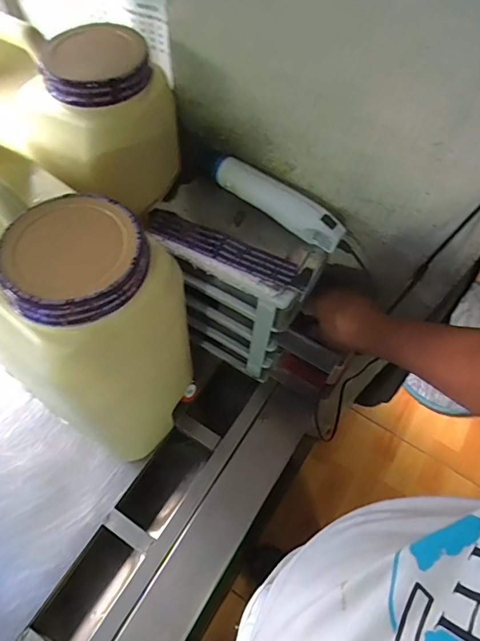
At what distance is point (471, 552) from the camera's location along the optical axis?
10.95 inches

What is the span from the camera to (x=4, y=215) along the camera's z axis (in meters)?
0.399

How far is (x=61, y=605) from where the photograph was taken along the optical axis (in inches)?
25.06

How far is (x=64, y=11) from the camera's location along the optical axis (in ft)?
2.047

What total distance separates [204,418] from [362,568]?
495mm

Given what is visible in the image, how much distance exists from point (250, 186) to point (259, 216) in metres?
0.040

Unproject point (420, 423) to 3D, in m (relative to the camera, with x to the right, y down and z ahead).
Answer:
(0.505, 0.289, 1.259)

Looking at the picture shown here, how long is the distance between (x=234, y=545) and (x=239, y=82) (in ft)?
2.112

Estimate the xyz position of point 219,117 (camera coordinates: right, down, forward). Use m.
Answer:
(-0.026, -0.256, 0.568)

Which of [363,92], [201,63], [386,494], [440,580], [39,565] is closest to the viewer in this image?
[440,580]

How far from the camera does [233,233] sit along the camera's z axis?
0.589 metres

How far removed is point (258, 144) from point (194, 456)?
18.48 inches

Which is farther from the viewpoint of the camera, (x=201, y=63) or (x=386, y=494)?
(x=386, y=494)

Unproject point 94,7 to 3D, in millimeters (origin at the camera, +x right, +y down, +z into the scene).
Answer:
(-192, -412, 593)

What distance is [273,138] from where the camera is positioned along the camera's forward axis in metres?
0.552

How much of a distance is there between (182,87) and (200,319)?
0.322m

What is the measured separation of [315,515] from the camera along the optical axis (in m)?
1.164

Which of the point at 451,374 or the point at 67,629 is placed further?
the point at 67,629

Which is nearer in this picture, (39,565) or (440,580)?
(440,580)

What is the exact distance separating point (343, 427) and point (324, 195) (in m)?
0.859

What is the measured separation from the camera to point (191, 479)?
697mm

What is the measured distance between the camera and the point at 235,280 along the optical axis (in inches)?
22.18

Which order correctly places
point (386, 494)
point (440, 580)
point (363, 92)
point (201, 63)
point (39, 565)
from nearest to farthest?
point (440, 580) < point (363, 92) < point (201, 63) < point (39, 565) < point (386, 494)
